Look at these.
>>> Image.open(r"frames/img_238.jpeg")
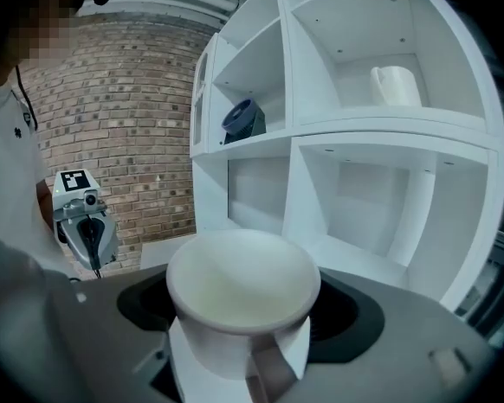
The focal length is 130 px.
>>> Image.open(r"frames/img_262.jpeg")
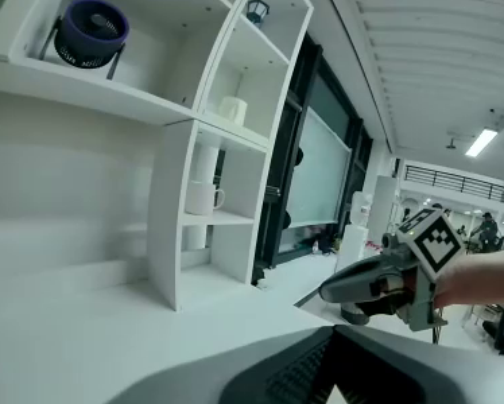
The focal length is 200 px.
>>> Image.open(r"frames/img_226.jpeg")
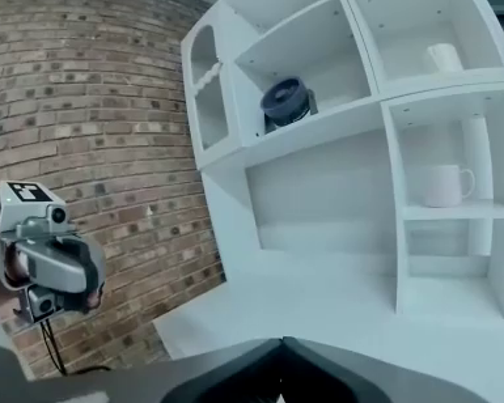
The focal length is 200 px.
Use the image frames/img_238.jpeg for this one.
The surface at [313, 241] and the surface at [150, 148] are 0.99 metres apart.
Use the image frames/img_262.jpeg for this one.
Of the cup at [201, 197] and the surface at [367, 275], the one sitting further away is the cup at [201, 197].
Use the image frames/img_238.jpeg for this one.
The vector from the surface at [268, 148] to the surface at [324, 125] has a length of 0.22 metres.
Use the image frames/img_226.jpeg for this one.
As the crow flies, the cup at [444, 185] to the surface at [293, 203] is 0.61 metres.
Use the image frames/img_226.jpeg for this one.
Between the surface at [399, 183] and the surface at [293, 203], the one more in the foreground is the surface at [399, 183].
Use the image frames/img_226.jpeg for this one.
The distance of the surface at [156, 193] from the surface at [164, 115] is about 0.38 metres.
